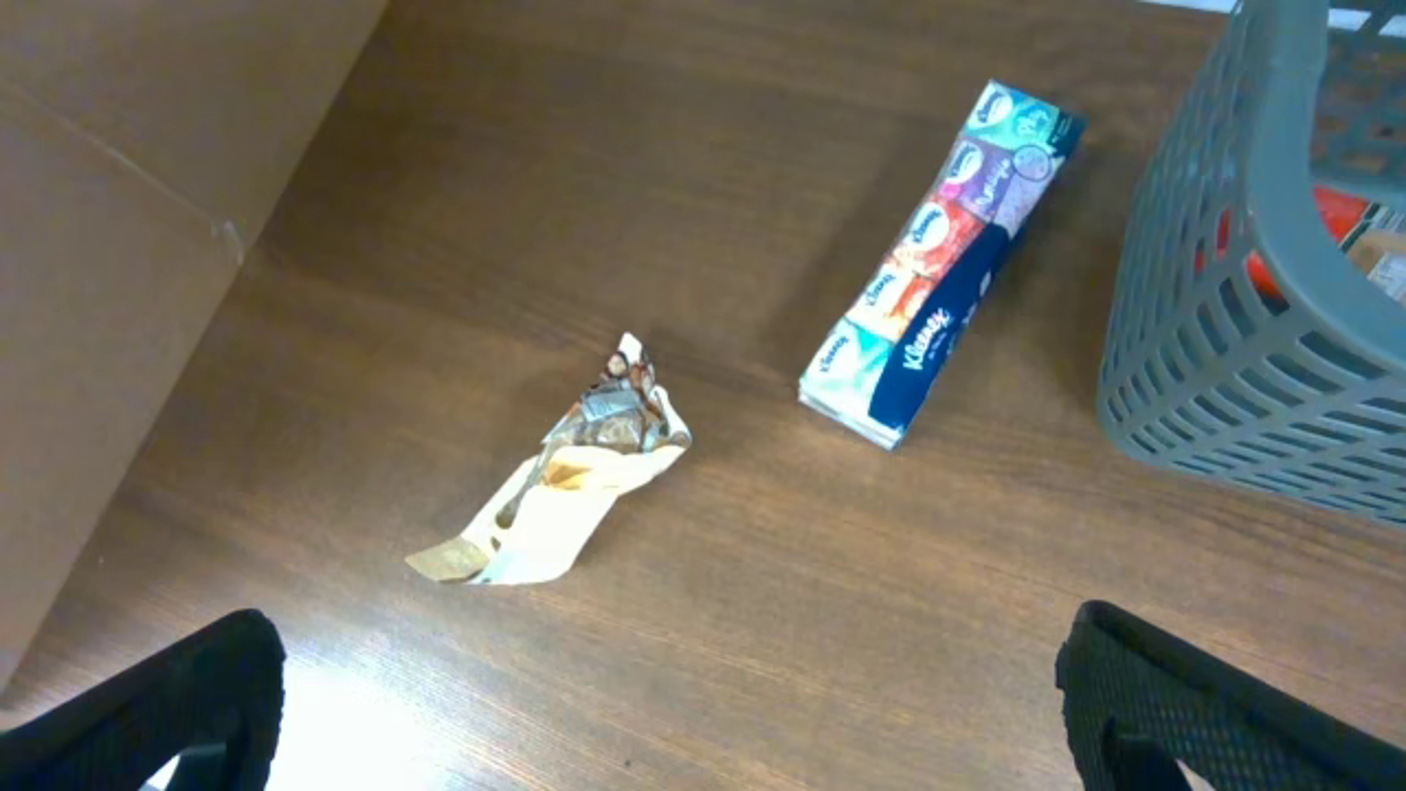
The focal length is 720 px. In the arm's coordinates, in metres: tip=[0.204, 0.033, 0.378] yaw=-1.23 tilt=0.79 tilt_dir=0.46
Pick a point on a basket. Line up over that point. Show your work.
Basket: pixel (1253, 381)
Where the gripper would land: (774, 642)
Error right in the picture ~ 0.199 m
Error up in the picture ~ 0.099 m
Picture right, in the arm's axes = (cos(yaw), sin(yaw)) = (cos(-1.23), sin(-1.23)) = (0.334, -0.942)
Picture up, in the arm's axes = (-sin(yaw), cos(yaw)) = (0.942, 0.334)
Move = error right * picture right + error up * picture up = 0.199 * (0.334, -0.942) + 0.099 * (0.942, 0.334) = (0.160, -0.154) m
Target = tip + move = (0.204, 0.033) + (0.160, -0.154) = (0.364, -0.121) m
Length of the move = sqrt(0.160**2 + (-0.154)**2) = 0.222 m
Already lined up (within 0.02 m)? 0.222 >= 0.02, so no
